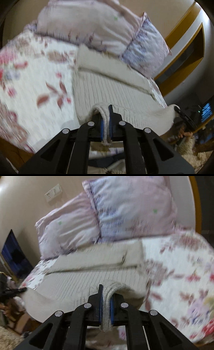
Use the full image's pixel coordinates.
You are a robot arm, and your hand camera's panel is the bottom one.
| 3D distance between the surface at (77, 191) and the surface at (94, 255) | 0.451 m |
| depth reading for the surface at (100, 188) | 0.392 m |
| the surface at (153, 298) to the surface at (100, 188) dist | 0.552 m |
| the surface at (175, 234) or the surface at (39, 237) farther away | The surface at (39, 237) |
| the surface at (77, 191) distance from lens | 0.460 m |
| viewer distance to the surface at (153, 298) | 0.191 m |
